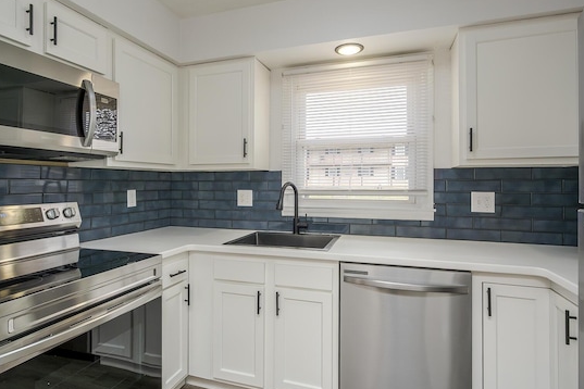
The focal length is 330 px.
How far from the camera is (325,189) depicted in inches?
94.9

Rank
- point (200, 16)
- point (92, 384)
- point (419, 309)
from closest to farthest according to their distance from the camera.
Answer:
point (92, 384), point (419, 309), point (200, 16)

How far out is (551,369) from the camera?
1.45 meters

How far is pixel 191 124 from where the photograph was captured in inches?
92.9

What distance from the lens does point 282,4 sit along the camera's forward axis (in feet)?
6.86

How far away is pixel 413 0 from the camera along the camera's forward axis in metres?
1.85

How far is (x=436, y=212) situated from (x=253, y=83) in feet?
4.86

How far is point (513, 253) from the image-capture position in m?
1.74

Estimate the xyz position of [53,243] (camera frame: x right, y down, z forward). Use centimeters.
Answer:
(-121, 25, 167)

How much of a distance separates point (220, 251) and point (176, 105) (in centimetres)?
114

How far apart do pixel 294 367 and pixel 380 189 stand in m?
1.24

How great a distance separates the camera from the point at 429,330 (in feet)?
5.27

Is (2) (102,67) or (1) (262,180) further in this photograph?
(1) (262,180)

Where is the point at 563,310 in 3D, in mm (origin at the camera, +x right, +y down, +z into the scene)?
(1101, 469, 1366)

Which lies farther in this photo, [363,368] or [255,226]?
[255,226]

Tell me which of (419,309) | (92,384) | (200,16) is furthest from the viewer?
(200,16)

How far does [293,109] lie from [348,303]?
146 cm

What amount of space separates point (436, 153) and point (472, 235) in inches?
22.2

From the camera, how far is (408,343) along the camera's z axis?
1.63 m

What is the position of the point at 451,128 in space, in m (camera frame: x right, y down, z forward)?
(1.01, -0.42, 2.12)

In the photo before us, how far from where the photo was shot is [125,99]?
1.91 metres

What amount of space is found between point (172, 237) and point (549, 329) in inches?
82.1

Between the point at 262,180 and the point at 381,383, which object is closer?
the point at 381,383
